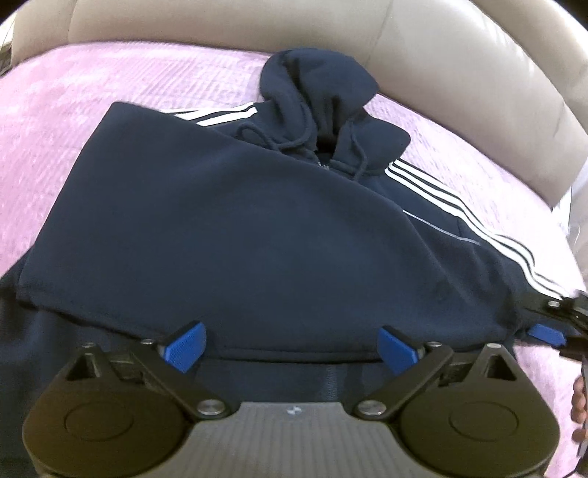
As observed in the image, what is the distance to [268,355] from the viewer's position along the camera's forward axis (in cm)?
14.5

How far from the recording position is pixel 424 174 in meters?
0.327

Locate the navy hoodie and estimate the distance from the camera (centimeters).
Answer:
(257,221), 17.5 centimeters

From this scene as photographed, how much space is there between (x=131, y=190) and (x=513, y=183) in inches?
33.26

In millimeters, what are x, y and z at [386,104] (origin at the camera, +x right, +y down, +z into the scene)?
(181, -304, 464)

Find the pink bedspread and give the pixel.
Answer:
[74, 103]

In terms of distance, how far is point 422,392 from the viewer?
0.066 m

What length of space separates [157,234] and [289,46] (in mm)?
471

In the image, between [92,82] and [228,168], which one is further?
[92,82]

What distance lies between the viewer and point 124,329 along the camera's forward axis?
4.82 inches

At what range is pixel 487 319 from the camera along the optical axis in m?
0.197

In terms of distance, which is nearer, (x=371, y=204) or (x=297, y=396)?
(x=297, y=396)

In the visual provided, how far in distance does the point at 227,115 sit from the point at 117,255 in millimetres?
191

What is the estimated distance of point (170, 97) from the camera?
27.0 centimetres

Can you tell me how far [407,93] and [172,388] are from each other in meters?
0.629

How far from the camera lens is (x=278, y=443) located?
48 millimetres

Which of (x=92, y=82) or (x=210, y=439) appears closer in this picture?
(x=210, y=439)

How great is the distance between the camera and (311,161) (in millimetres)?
242

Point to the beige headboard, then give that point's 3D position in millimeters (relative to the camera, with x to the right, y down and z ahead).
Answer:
(441, 55), at (301, -416, 389)

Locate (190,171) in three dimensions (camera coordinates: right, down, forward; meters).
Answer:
(-0.074, -0.060, 0.177)
